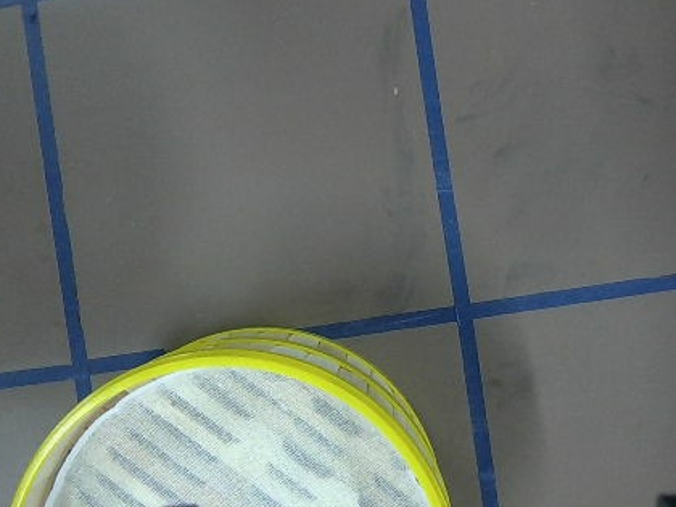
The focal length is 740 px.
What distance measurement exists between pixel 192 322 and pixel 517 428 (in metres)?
0.216

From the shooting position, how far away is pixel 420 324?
1.534 feet

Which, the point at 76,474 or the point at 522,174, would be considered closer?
the point at 76,474

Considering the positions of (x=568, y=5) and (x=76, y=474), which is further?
(x=568, y=5)

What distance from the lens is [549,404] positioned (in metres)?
0.464

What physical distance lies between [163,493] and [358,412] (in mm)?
110

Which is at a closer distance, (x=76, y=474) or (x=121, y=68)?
(x=76, y=474)

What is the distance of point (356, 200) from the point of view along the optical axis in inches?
18.40

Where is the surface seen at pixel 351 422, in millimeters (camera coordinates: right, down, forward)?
(7, 87, 384)

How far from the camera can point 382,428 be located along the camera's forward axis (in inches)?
13.66

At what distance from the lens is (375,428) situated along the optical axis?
0.383m

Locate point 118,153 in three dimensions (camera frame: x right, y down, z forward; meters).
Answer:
(-0.139, -0.063, 0.476)

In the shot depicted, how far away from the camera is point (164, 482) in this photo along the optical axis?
1.290ft

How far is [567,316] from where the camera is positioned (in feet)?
1.513

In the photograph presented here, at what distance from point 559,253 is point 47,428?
343 mm

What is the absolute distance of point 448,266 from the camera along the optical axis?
1.526ft

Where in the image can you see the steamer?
(237, 348)

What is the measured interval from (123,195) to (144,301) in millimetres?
69
